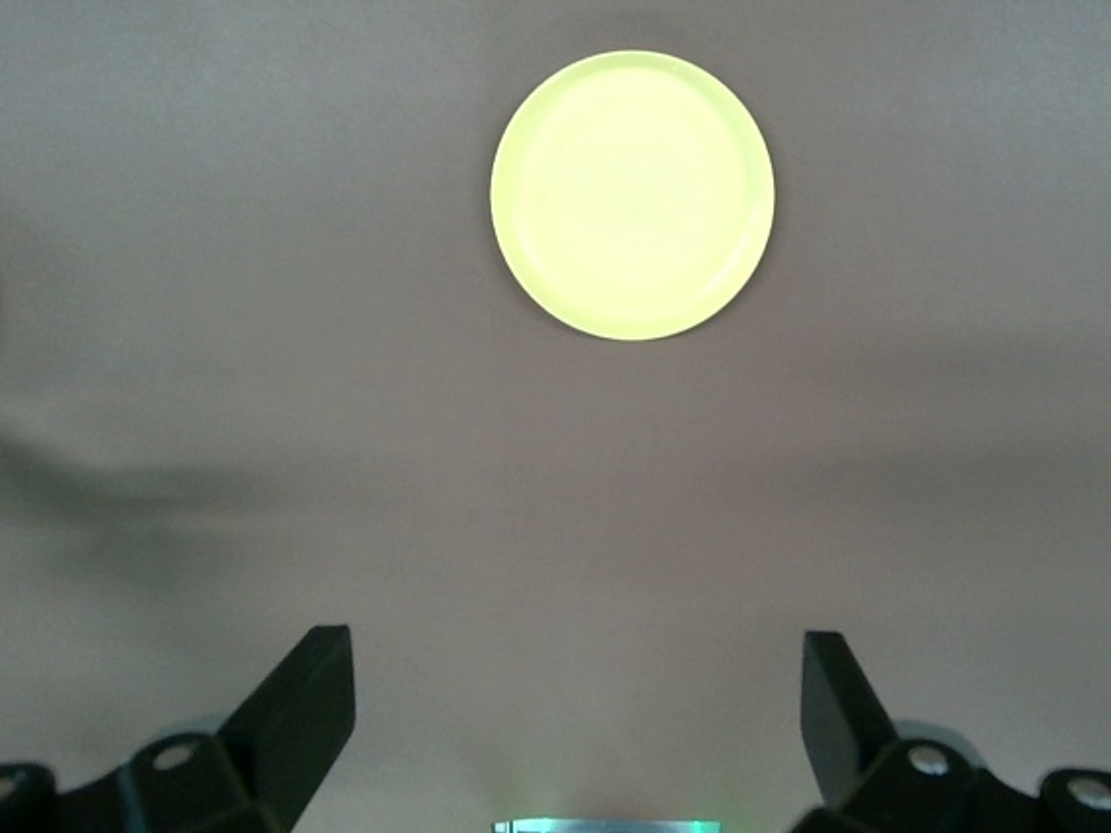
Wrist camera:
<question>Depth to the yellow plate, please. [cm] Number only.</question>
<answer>51.2</answer>
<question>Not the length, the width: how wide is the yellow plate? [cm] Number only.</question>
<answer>18.7</answer>
